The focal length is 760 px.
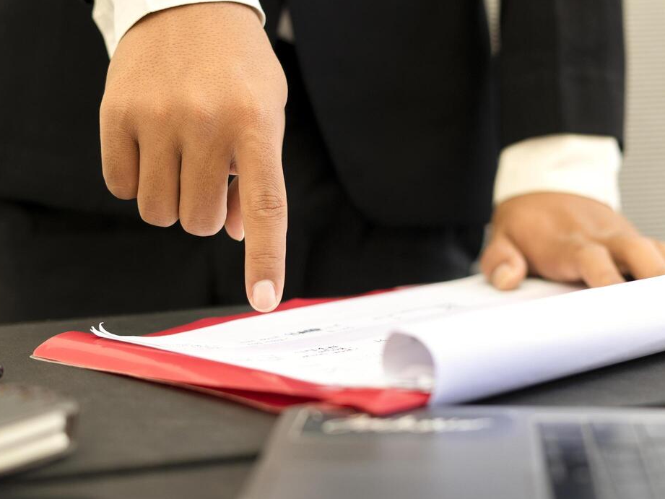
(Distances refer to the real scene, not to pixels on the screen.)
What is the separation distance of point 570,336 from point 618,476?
125mm

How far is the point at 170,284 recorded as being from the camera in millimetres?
883

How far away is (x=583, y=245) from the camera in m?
0.62

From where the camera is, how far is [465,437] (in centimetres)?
28

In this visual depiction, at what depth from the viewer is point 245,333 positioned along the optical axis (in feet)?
1.60

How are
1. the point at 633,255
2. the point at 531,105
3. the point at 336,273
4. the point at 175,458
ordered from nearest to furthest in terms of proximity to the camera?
the point at 175,458 → the point at 633,255 → the point at 531,105 → the point at 336,273

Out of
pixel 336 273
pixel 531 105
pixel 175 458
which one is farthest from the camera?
pixel 336 273

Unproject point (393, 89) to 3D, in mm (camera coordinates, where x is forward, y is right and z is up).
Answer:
(842, 68, 177)

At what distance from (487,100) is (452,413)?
0.67 m

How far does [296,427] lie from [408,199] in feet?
1.94

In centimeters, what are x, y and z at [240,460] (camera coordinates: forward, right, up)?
(30, -4, -8)

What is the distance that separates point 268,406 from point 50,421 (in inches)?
3.8

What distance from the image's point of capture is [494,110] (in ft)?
3.12

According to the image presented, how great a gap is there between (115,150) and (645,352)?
0.33 metres

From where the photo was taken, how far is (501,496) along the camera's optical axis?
0.23 metres

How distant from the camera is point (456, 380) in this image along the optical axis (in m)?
0.33

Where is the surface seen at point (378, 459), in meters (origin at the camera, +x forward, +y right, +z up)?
(0.26, 0.02, -0.07)

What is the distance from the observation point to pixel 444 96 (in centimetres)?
87

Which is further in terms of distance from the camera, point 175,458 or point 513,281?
point 513,281

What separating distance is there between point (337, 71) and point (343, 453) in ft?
1.96

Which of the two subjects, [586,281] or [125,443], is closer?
[125,443]

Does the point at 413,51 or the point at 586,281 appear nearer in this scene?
the point at 586,281

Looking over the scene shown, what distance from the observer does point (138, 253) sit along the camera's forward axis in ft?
2.86
